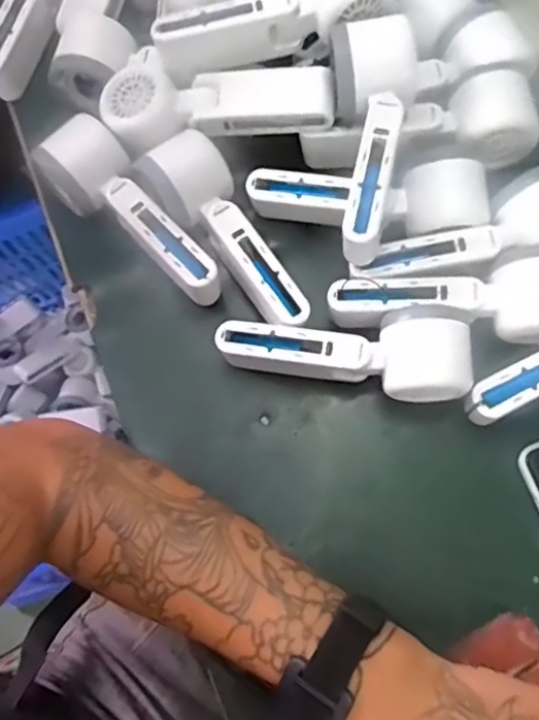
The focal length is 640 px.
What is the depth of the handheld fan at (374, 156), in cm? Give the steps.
Edges: (361, 20), (372, 260)
True size ≈ 15.9 cm
Size in the image = √((372 - 361)² + (260 - 20)²) = 240 px
Depth = focal length · true size / size in the image = 640 · 15.9 / 240 = 42.4 cm
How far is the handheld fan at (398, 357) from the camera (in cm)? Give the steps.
Edges: (225, 360), (472, 360)
True size ≈ 16.8 cm
Size in the image = 472 - 225 = 247 px
Depth = focal length · true size / size in the image = 640 · 16.8 / 247 = 43.5 cm
